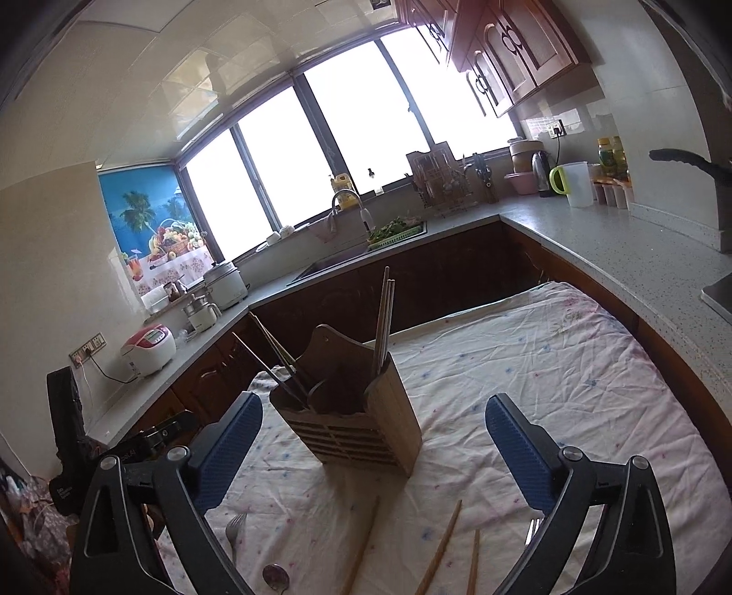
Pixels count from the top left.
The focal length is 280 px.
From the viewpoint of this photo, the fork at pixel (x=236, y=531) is 26.6 centimeters away.
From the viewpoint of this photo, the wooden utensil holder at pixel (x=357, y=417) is 26.4 centimeters away.
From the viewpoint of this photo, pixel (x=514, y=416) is 9.0 centimeters away.
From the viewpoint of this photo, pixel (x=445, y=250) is 123.1 centimeters away.
